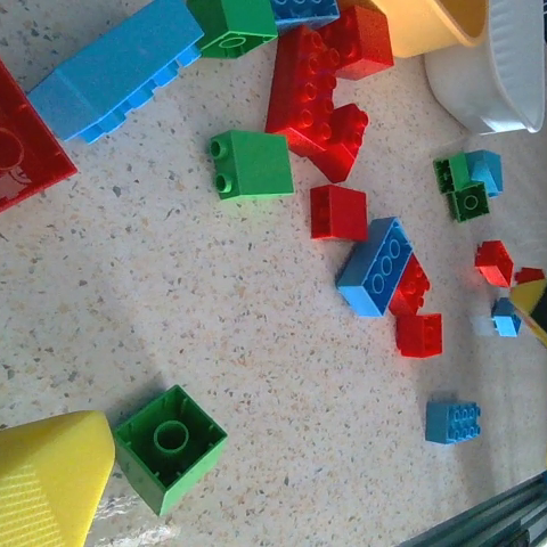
To line up with the gripper, the light blue lego at x=452, y=418 should be shifted sideways, as seen in the image, to the left.
Side of the green lego at x=169, y=447 the gripper is on (as seen in the image): right
depth from camera, the green lego at x=169, y=447 vs the light blue lego at x=452, y=418: closer
